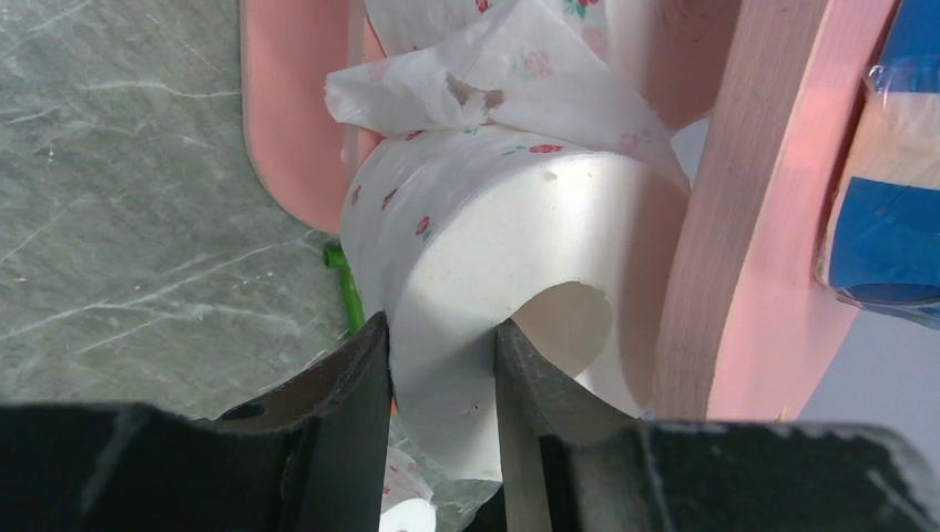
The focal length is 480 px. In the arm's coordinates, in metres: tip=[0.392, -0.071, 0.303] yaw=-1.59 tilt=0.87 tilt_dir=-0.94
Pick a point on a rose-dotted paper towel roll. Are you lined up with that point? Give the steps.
Rose-dotted paper towel roll: pixel (507, 224)
Where the gripper would land if lowered straight down: (449, 325)
Offset right in the picture ≈ 0.005 m
Offset up in the picture ≈ 0.036 m
Picture right, in the arm's axes = (cos(yaw), sin(yaw)) = (cos(-1.59), sin(-1.59)) = (-0.019, -1.000)
Picture up, in the arm's axes = (-sin(yaw), cos(yaw)) = (1.000, -0.019)
Move = offset right · picture right + offset up · picture up = 0.005 · (-0.019, -1.000) + 0.036 · (1.000, -0.019) = (0.036, -0.006) m
Target = tip + move = (0.392, -0.071) + (0.036, -0.006) = (0.428, -0.077) m
Length of the move = √(0.036² + (-0.006)²) = 0.036 m
Lined up (within 0.02 m)? 0.036 ≥ 0.02, so no
